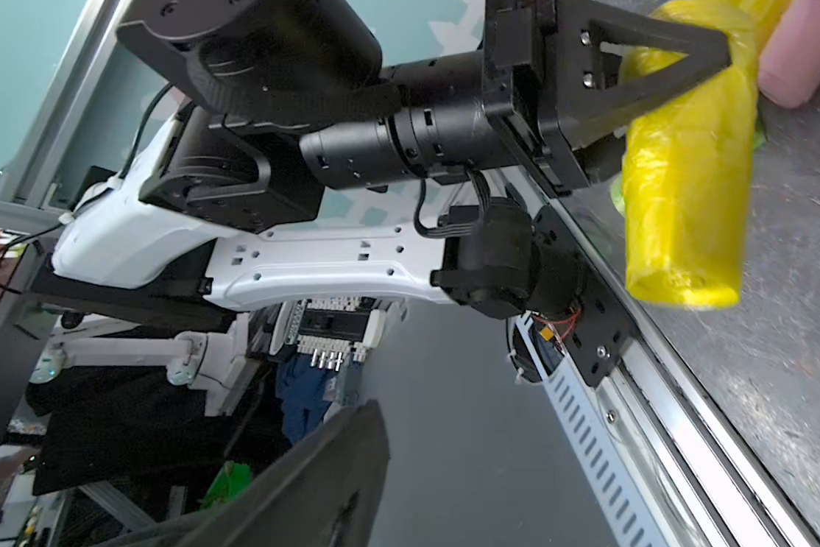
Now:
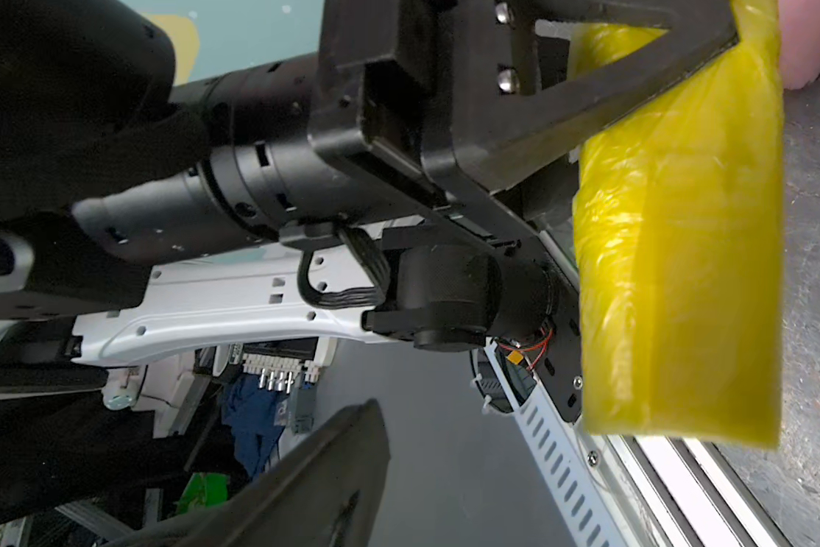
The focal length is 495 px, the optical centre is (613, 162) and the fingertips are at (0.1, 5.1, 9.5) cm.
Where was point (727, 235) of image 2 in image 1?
[717, 177]
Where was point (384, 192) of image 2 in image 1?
[509, 144]
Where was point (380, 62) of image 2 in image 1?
[521, 65]
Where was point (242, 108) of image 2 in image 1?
[414, 87]
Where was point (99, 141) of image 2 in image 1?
[345, 92]
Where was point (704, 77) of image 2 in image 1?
[708, 85]
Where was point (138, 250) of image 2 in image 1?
[332, 174]
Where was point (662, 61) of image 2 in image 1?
[682, 74]
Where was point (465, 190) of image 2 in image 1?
[558, 146]
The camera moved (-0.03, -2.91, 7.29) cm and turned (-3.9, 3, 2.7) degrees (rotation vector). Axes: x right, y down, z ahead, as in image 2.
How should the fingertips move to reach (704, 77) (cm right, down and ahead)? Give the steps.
Match in image 1: (708, 85)
Lens distortion: small, but non-square pixels can throw off triangulation
Depth ≈ 13.1 cm
Right of the camera = (x − centre x) × depth ÷ focal length = (704 − 613) × 13.1 ÷ 495 = 2.4 cm
Down from the camera = (y − centre y) × depth ÷ focal length = (77 − 162) × 13.1 ÷ 495 = -2.2 cm
From the fingertips = (right, down, depth) − fingertips = (2.4, -2.2, 13.1) − (0.1, 5.1, 9.5) = (2.3, -7.3, 3.6) cm
If I closed now, would that point be between the fingertips? no
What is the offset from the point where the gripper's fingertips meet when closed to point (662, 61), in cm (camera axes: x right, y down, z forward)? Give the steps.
Match in image 1: (682, 74)
Lens distortion: small, but non-square pixels can throw off triangulation
Depth ≈ 13.0 cm
Right of the camera ≈ 1.3 cm
Down from the camera ≈ -2.5 cm
From the fingertips = (right, down, depth) − fingertips = (1.3, -2.5, 13.0) − (0.1, 5.1, 9.5) = (1.2, -7.6, 3.5) cm
If I closed now, would that point be between the fingertips? no
